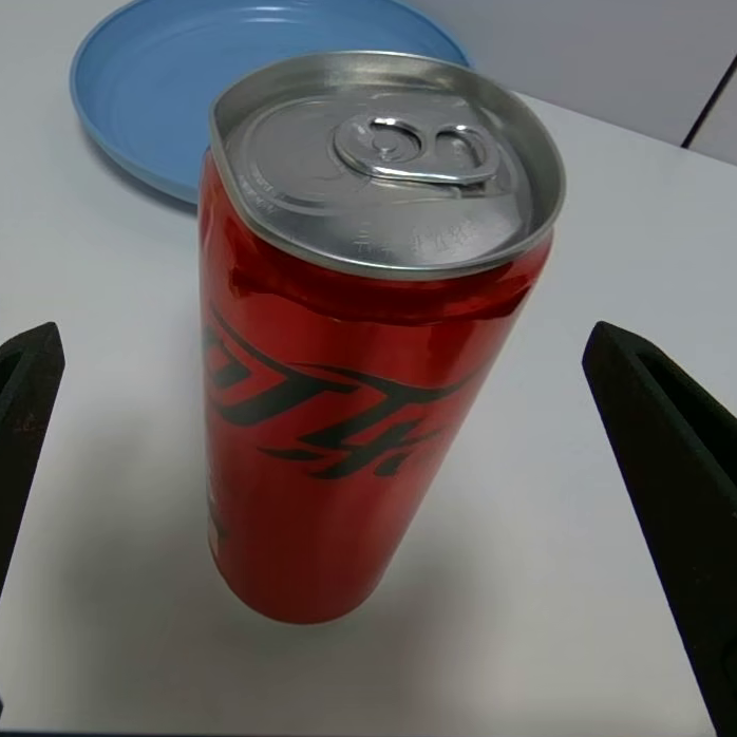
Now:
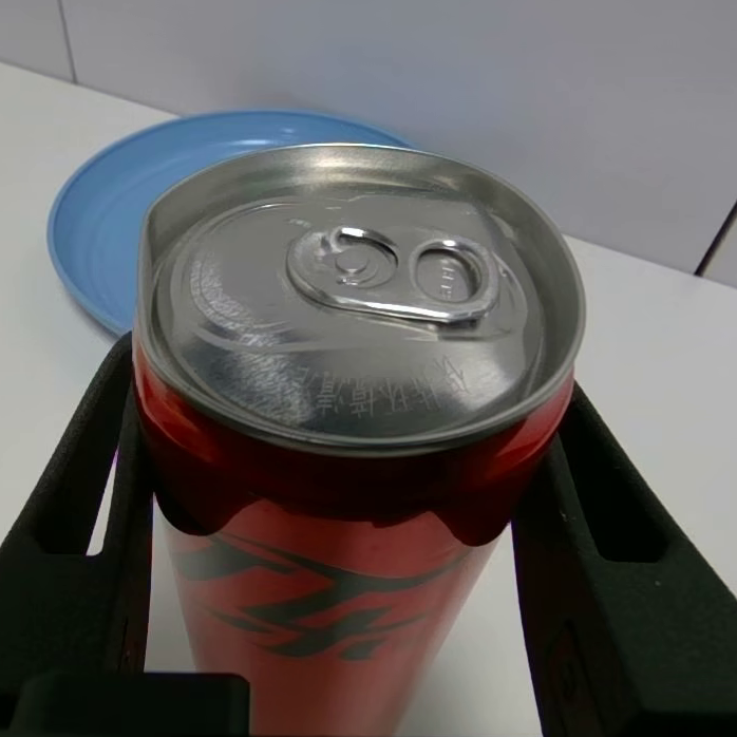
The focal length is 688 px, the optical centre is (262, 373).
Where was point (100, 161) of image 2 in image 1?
[116, 19]
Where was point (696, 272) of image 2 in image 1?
[682, 145]
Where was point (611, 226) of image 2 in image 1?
[608, 97]
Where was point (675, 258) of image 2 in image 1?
[663, 132]
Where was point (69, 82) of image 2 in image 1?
out of view
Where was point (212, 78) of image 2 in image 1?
out of view
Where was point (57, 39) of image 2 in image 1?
out of view
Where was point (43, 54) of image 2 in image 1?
out of view
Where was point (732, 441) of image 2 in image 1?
[700, 291]
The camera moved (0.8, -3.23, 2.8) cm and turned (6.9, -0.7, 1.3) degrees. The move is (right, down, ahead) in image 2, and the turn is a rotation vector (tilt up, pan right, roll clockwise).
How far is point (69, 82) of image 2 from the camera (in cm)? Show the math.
Match in image 1: out of view, so can't triangulate
Depth ≈ 48.2 cm
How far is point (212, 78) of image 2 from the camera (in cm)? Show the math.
Match in image 1: out of view, so can't triangulate
Depth ≈ 41.7 cm
